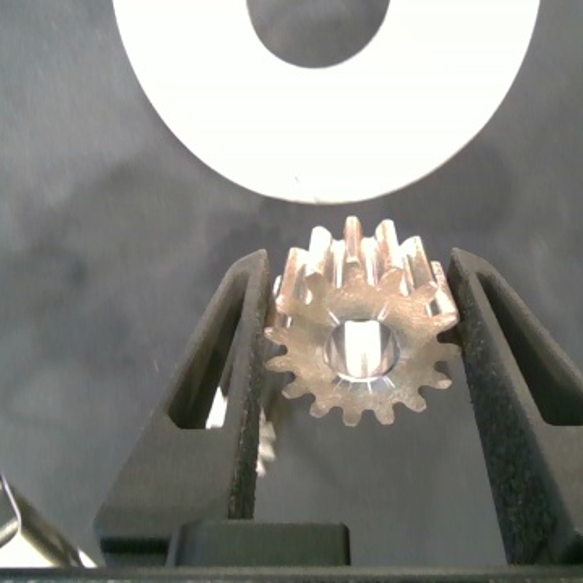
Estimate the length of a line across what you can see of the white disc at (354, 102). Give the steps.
Physical size ≈ 12.3 cm
Opposite edges: (151, 102), (501, 102)
Size in the image = 501 - 151 = 350 px
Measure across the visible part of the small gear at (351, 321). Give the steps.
Physical size ≈ 3.7 cm
Opposite edges: (271, 321), (457, 321)
Size in the image = 457 - 271 = 186 px
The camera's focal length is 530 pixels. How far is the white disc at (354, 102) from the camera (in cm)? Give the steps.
Depth = focal length · physical size / size in the image = 530 · 12.3 / 350 = 18.6 cm
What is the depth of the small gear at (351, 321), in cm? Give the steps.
Depth = focal length · physical size / size in the image = 530 · 3.7 / 186 = 10.5 cm
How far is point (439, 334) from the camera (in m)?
0.108
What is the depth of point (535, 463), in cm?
7.2
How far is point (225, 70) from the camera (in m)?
0.184
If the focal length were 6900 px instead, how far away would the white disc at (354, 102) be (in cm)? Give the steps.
Depth = focal length · physical size / size in the image = 6900 · 12.3 / 350 = 242.5 cm
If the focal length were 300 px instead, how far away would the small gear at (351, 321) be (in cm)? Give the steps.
Depth = focal length · physical size / size in the image = 300 · 3.7 / 186 = 6.0 cm
